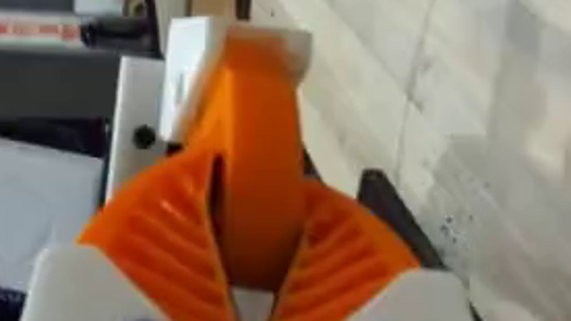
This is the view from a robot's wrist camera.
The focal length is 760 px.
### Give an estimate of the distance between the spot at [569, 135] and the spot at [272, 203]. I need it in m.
0.192m

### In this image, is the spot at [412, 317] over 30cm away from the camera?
No

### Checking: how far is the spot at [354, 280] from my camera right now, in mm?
165mm

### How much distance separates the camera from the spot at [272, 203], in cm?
17.7cm

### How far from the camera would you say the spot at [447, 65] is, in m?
0.428m

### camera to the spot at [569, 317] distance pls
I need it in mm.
323mm

